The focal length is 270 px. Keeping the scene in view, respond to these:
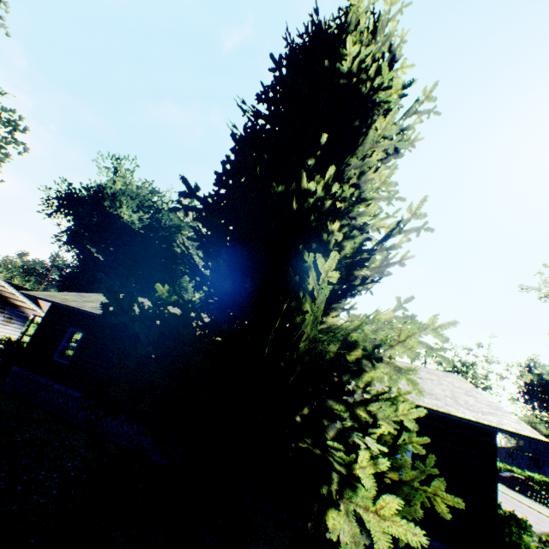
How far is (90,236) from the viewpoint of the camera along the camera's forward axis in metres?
25.6

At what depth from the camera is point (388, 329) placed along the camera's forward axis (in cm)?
685

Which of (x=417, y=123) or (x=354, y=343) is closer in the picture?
(x=354, y=343)

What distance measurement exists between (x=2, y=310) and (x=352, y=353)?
23.7 m

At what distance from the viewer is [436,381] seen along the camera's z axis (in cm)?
1159

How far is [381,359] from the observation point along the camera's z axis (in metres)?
4.47

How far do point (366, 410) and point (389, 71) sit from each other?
12107 millimetres

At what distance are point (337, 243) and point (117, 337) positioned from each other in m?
5.29

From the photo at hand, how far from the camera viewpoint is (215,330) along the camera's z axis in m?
9.05

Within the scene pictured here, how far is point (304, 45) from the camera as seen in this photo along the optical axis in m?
10.2

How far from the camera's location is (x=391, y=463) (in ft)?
17.4

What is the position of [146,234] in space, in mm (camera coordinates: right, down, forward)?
(-14446, -4493, 30922)

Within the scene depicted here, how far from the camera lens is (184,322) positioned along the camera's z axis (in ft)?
16.4

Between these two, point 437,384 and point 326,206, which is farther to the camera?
point 437,384

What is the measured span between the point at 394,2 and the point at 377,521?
14613mm

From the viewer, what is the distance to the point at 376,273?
868cm

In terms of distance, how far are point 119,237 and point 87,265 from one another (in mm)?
4437

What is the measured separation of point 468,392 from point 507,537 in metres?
4.19

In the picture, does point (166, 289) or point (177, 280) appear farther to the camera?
point (177, 280)

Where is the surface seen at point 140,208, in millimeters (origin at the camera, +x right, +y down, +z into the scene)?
(-15031, -7443, 30734)

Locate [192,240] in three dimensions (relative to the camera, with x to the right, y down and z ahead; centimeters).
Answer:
(-254, -105, 850)

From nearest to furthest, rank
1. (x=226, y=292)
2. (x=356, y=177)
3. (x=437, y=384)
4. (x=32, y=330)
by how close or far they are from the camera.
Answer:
(x=226, y=292), (x=356, y=177), (x=437, y=384), (x=32, y=330)

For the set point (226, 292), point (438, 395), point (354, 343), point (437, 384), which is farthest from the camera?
point (437, 384)
